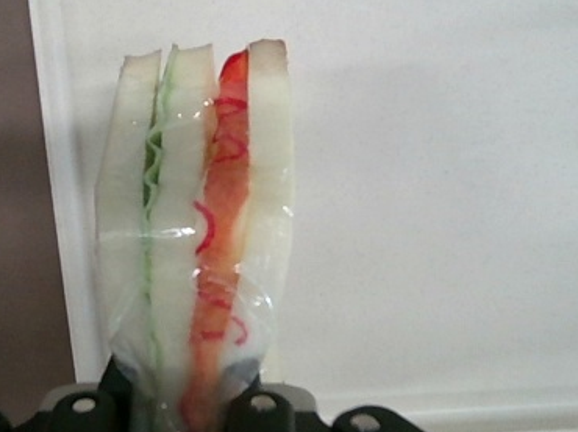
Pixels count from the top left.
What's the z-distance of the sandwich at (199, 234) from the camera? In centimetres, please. approx. 13.1 centimeters
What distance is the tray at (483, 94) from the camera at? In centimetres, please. approx. 27.1 centimeters
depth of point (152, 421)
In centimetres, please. approx. 11.8 centimeters
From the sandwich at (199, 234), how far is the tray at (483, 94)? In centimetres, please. approx. 18.5 centimeters
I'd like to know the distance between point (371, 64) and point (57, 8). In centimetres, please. approx. 13.8 centimeters
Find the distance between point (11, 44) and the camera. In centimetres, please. approx. 25.1 centimeters
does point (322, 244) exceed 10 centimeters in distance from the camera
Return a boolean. true
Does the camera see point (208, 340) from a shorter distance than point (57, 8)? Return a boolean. true
